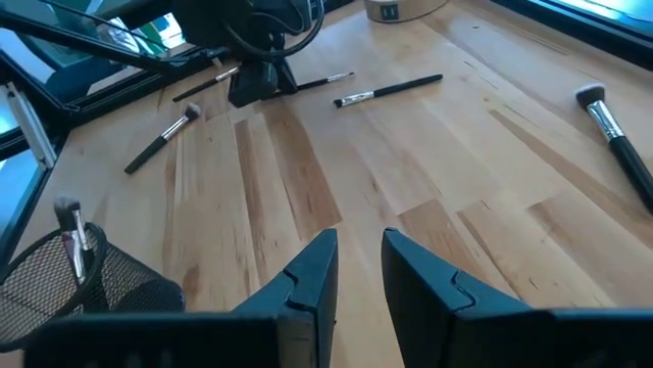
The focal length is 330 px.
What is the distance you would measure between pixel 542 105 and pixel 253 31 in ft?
1.013

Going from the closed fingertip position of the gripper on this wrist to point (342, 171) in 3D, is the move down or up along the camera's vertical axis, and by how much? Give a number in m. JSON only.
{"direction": "up", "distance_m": 0.032}

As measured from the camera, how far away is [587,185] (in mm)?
253

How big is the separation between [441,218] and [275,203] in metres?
0.162

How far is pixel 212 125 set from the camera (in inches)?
18.72

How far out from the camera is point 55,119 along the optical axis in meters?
0.589

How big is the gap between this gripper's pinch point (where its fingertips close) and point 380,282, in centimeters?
15.7

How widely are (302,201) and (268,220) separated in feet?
0.124

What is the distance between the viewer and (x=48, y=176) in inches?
20.57

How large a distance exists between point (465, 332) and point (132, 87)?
0.712 meters

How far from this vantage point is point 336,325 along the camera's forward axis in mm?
242

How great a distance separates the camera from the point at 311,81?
1.550 feet

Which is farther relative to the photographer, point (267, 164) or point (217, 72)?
point (217, 72)

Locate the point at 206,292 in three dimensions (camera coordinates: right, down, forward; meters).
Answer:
(-0.113, 0.097, 0.294)

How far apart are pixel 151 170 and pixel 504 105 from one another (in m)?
0.439

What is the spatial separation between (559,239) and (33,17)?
2.427 feet

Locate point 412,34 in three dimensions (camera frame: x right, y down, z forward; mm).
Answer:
(113, -215, 474)

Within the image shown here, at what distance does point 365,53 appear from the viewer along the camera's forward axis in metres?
0.477

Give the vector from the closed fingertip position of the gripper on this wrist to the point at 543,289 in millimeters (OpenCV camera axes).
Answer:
(128, 51, 108)

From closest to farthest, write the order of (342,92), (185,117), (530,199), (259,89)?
(530,199) → (259,89) → (342,92) → (185,117)

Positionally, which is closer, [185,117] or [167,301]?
[167,301]

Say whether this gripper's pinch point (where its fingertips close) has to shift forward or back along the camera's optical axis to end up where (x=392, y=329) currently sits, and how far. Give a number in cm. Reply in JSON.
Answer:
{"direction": "forward", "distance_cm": 12.0}

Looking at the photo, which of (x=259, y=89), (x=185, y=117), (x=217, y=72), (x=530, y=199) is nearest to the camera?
(x=530, y=199)

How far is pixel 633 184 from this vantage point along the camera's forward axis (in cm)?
24.2

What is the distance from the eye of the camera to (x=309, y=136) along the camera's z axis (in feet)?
1.290

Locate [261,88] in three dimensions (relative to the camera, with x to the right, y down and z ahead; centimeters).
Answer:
(-7.9, -10.5, 36.2)
